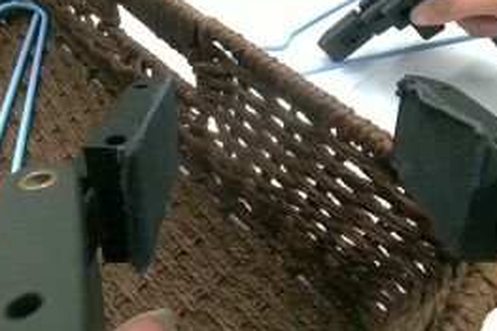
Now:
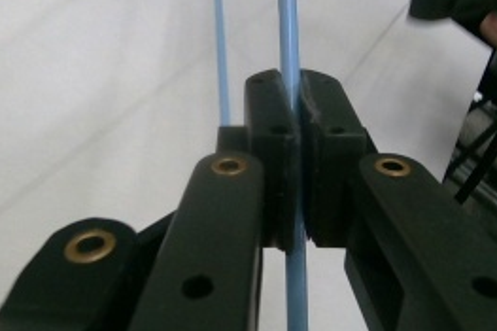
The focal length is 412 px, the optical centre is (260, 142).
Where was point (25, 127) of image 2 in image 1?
[327, 73]
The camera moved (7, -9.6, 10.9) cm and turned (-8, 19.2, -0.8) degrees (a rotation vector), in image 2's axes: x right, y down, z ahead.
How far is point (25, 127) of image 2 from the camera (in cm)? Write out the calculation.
In image 1: (327, 73)
Lens distortion: small
Corrected for the turn = (327, 73) rotated by (8, -19.2, 0.8) degrees = (189, 11)
Disparity in x = 189 − 25 = 164 px
Pixels from centre = 189 − 260 = -71 px
Depth = (focal length × move right − pixels from centre × move ahead) ÷ disparity = (412 × 7 − (-71) × 10.9) ÷ 164 = (2884 − (-773.9)) ÷ 164 = 3657.9 ÷ 164 = 22.3 cm
